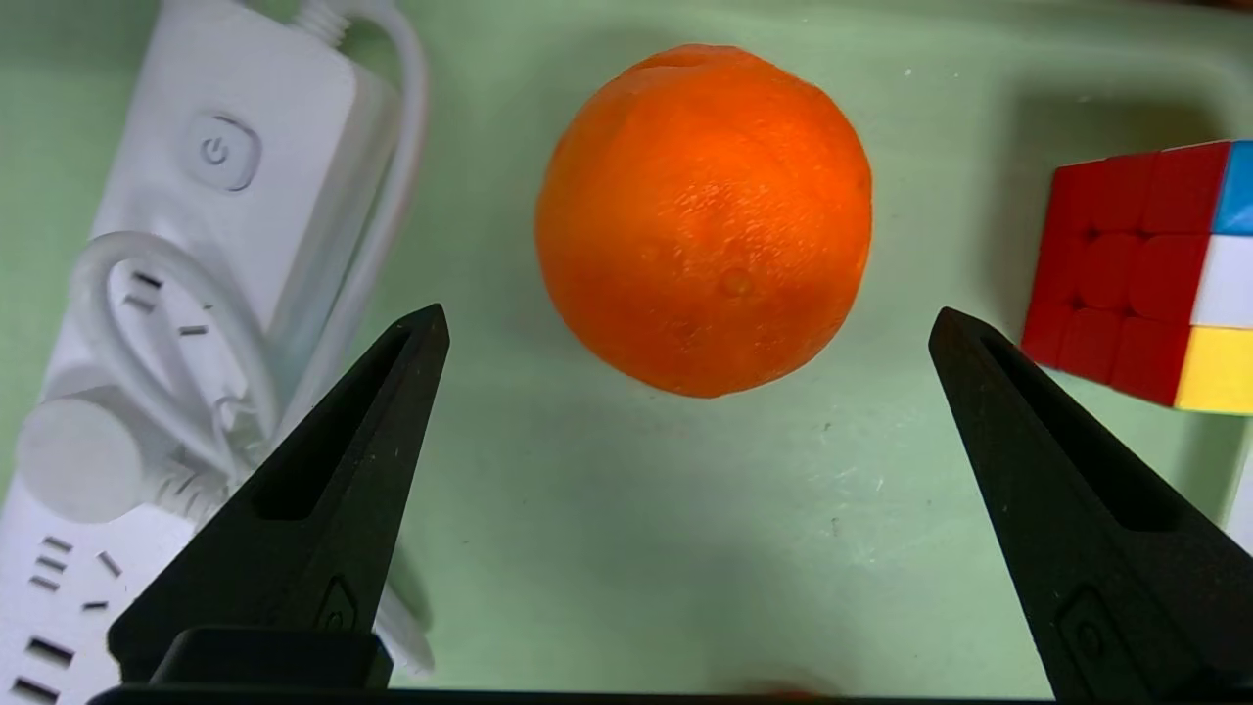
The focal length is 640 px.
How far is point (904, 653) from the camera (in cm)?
20.8
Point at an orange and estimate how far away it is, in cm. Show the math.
Pixel: (705, 219)
Edges: (629, 376), (782, 70)
Size in the image = sqrt((782 - 629)**2 + (376 - 70)**2) = 342 px
Real size ~ 6.9 cm
Distance = focal length * real size / size in the image = 640 * 6.9 / 342 = 12.9 cm
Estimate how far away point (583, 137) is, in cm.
13.1
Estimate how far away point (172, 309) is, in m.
0.156
